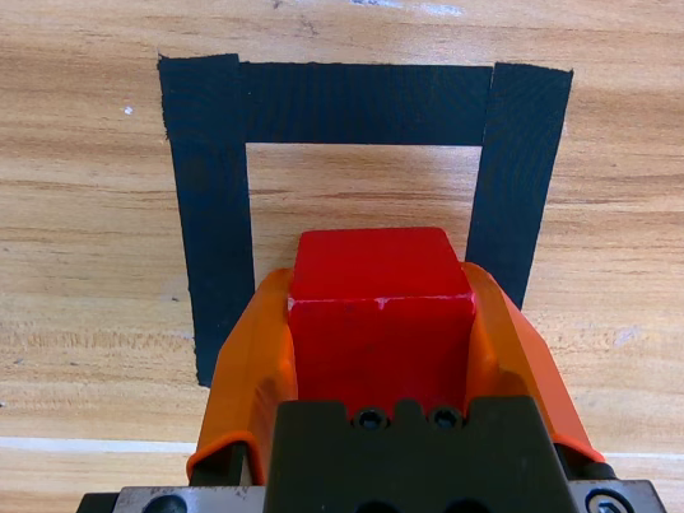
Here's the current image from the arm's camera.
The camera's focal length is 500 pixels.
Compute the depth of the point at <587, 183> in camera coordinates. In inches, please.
5.4 in
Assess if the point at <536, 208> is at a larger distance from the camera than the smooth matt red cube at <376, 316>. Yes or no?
yes
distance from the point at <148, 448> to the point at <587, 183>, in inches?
6.7 in
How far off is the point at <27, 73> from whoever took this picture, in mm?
124 mm
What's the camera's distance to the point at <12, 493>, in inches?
7.6 in
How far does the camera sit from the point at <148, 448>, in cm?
18.2 cm
